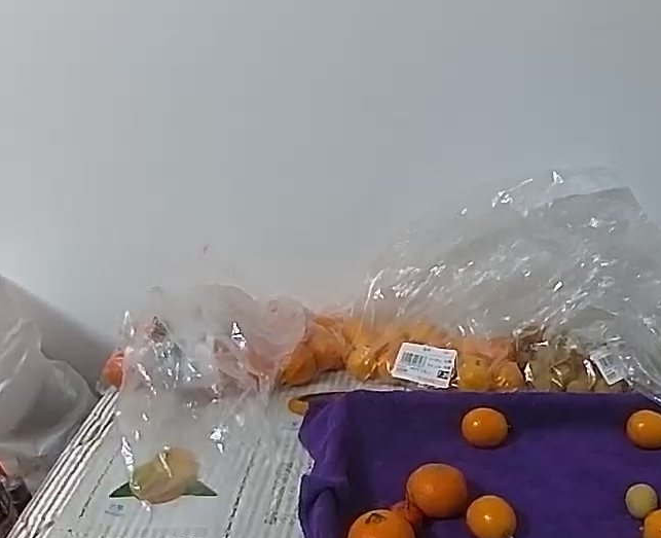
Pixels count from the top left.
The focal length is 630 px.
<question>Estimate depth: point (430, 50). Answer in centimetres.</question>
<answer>~58 centimetres.</answer>
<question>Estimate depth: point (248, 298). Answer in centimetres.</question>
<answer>~58 centimetres.</answer>
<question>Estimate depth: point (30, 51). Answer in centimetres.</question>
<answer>~63 centimetres.</answer>
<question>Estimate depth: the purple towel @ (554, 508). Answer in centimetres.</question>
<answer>~40 centimetres.</answer>
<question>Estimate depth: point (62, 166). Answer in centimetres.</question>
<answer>~68 centimetres.</answer>
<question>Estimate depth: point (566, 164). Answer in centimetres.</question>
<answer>~60 centimetres.</answer>
